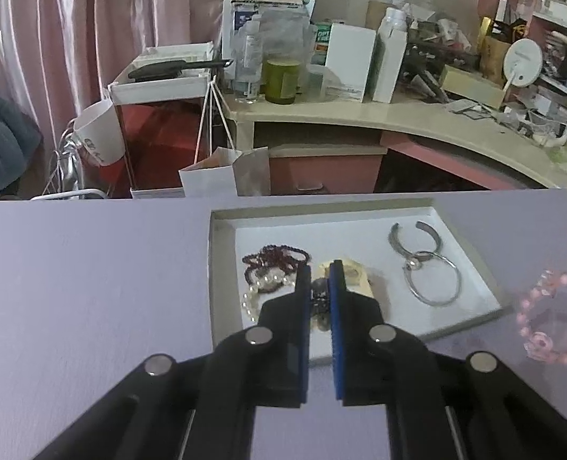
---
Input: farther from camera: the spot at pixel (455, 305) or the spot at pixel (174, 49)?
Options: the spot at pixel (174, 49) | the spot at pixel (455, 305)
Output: the spot at pixel (174, 49)
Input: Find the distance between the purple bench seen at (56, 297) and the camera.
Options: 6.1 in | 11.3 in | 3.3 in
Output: 11.3 in
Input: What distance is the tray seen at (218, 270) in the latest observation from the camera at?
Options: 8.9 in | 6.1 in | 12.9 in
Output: 12.9 in
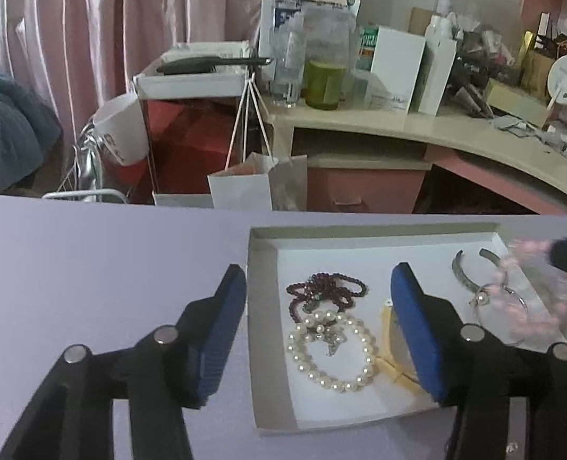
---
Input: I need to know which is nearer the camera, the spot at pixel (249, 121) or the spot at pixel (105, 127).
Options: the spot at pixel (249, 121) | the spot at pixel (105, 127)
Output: the spot at pixel (105, 127)
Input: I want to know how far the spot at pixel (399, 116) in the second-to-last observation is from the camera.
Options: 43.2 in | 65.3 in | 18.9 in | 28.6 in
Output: 28.6 in
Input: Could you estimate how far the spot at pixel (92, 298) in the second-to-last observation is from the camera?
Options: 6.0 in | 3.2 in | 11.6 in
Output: 11.6 in
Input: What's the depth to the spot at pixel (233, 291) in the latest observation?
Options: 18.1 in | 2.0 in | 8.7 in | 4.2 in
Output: 4.2 in
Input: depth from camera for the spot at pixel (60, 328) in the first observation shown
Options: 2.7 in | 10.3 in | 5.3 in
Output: 10.3 in
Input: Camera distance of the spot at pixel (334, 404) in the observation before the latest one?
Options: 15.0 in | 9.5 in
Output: 9.5 in
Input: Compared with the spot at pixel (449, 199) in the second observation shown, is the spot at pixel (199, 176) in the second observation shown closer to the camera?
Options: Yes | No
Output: Yes
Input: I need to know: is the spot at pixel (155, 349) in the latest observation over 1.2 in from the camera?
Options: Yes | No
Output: Yes
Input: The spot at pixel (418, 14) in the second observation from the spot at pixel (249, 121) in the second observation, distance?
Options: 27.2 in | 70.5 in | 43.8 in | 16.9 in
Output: 27.2 in
